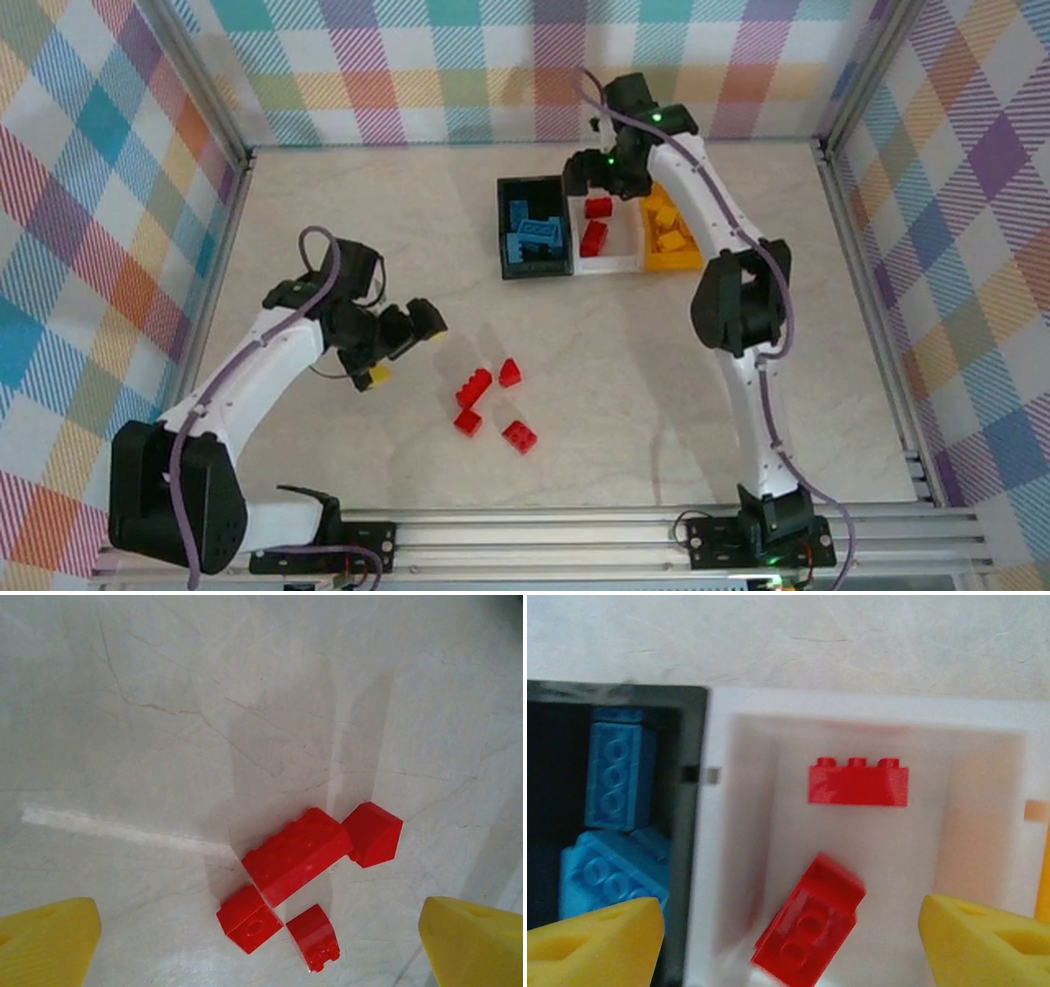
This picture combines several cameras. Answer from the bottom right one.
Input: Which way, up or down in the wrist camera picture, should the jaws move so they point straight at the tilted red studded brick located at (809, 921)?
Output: Down.
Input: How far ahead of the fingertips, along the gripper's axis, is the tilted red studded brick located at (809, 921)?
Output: 4.1 centimeters.
